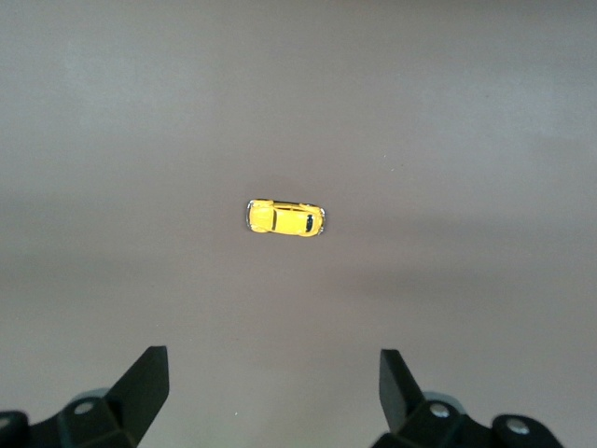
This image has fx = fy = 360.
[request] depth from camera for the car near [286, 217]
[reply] 50.4 cm.
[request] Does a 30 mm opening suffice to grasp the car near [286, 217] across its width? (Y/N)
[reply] N
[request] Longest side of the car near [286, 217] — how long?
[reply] Around 11.1 cm, longest side.
